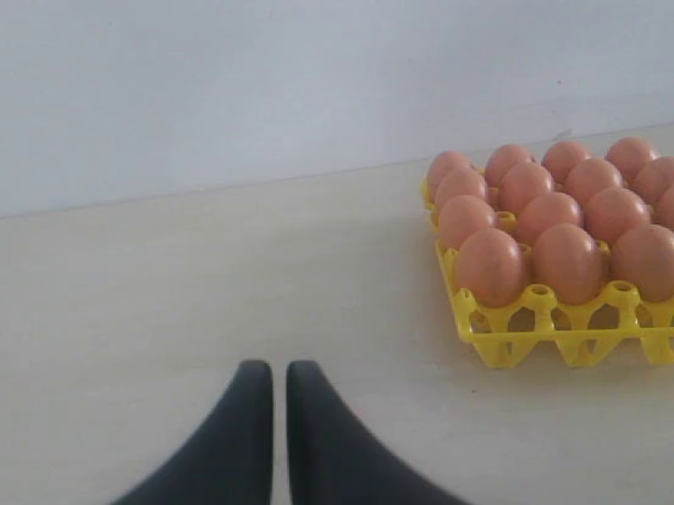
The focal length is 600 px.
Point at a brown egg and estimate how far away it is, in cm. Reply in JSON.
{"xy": [642, 253], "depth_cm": 30.6}
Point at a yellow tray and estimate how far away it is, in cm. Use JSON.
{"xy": [585, 332], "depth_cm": 30.3}
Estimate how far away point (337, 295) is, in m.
0.403
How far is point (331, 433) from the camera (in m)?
0.086
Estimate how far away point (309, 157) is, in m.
0.564
